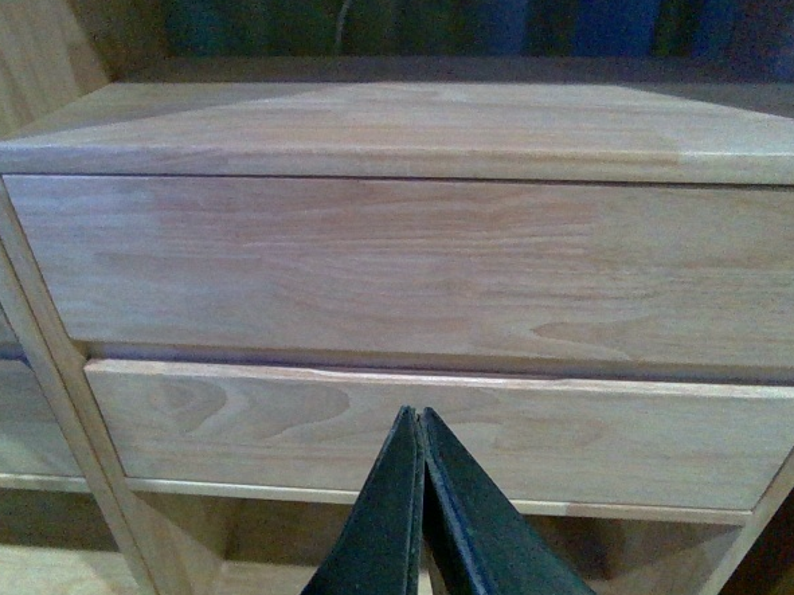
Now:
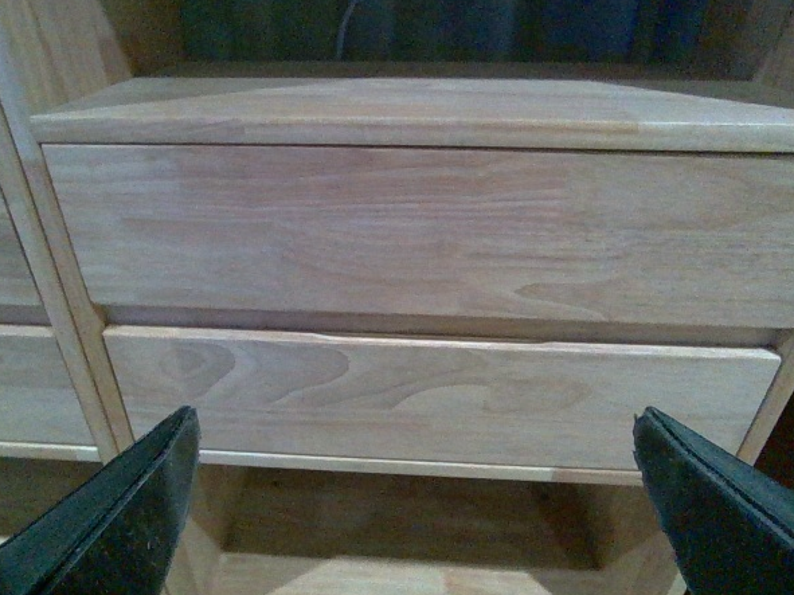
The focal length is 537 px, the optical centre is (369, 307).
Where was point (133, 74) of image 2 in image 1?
[109, 78]
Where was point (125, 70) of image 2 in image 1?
[100, 75]
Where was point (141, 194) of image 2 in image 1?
[116, 228]
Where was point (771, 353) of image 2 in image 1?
out of view
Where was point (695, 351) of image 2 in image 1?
[726, 389]
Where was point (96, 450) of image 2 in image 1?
[85, 481]
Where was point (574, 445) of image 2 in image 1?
[590, 480]
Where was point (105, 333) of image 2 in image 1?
[86, 369]
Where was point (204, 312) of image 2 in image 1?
[192, 347]
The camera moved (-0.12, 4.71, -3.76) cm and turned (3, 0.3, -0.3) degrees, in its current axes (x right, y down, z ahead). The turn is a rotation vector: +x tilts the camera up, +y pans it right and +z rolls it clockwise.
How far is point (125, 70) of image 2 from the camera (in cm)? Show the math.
Match in image 1: (100, 75)
Lens distortion: small
Corrected for the turn = (100, 75) rotated by (-3, -0.3, 0.3) degrees = (103, 106)
Shift in y = 106 - 70 = 36 px
Pixels from centre = 106 - 307 = -201 px
Depth = (focal length · move down - pixels from centre · move ahead) / shift = (537 · 4.71 - (-201) · (-3.76)) / 36 = (2529.27 - 755.76) / 36 = 1773.51 / 36 = 49.3 cm
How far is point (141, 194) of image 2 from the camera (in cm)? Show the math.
Match in image 1: (116, 228)
Lens distortion: small
Corrected for the turn = (116, 228) rotated by (-3, -0.3, 0.3) degrees = (115, 255)
Shift in y = 255 - 194 = 61 px
Pixels from centre = 255 - 307 = -52 px
Depth = (focal length · move down - pixels from centre · move ahead) / shift = (537 · 4.71 - (-52) · (-3.76)) / 61 = (2529.27 - 195.52) / 61 = 2333.75 / 61 = 38.3 cm
